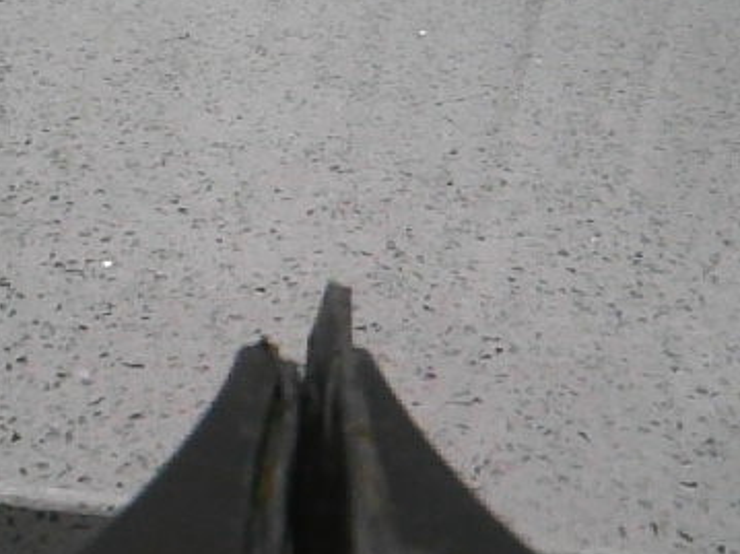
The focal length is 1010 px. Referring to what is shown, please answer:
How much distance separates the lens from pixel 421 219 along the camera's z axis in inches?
10.73

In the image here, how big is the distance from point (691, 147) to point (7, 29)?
0.231 meters

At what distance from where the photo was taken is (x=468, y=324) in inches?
9.35

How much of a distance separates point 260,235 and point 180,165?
0.039 metres

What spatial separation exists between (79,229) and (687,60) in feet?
0.855

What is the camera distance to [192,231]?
0.250 meters

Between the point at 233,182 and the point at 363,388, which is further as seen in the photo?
the point at 233,182

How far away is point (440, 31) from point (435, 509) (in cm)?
32.6

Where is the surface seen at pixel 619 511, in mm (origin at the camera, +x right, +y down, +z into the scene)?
(46, 43, 197)

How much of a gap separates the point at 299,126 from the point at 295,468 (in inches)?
8.11

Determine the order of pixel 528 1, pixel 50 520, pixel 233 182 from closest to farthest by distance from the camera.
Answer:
pixel 50 520 < pixel 233 182 < pixel 528 1

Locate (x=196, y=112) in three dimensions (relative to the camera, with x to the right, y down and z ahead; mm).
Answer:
(-53, -50, 303)

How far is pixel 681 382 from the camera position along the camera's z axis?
23.2cm

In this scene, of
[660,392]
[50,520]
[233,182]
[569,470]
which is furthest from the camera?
[233,182]

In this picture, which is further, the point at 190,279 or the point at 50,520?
the point at 190,279

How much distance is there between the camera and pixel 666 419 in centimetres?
22.1

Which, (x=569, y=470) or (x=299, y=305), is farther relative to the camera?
(x=299, y=305)

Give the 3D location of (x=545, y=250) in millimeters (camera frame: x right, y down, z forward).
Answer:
(46, -7, 268)

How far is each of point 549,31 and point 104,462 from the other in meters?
0.285

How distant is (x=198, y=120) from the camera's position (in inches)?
11.79

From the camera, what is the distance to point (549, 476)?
0.662 feet

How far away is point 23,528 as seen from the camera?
17.9cm

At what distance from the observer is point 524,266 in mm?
260
